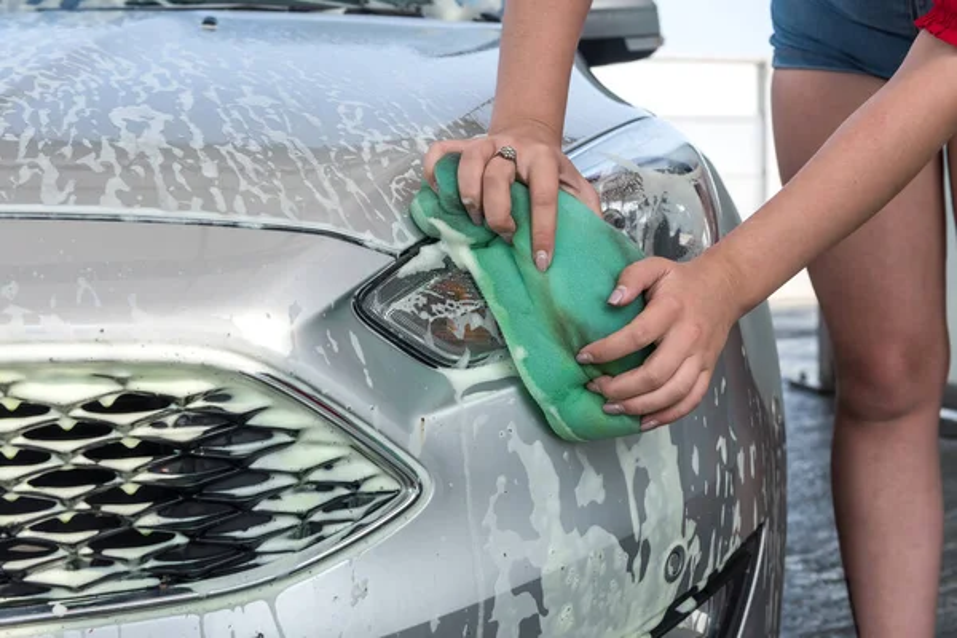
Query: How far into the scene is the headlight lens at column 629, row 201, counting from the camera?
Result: The headlight lens at column 629, row 201 has a depth from the camera of 1.42 m.
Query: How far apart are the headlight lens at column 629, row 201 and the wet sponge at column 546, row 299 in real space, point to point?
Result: From the headlight lens at column 629, row 201 to the wet sponge at column 546, row 299 it is 0.17 m.
